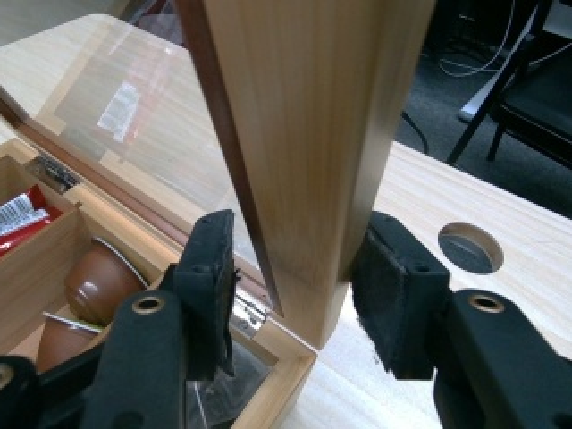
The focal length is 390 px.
How far off is the surface at (68, 193) from whoever took this picture? Use cm. Format: JSON

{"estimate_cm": 21.1}

i need the depth for the surface at (142, 308)
Use cm. Format: JSON

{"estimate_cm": 6.6}

Checking: how far is the surface at (471, 86) from my camera right now? Use cm. Format: JSON

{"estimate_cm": 168.2}

What depth does the camera see the surface at (138, 308) at? Use cm. Format: JSON

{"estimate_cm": 6.6}

How much distance separates the camera from the surface at (454, 360)? Use cm. Format: JSON

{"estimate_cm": 7.0}

Give me the range from the camera to the surface at (492, 213). Use cm. Format: JSON

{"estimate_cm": 34.3}

what depth is the surface at (458, 210) at
Use cm. Format: JSON

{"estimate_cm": 34.1}

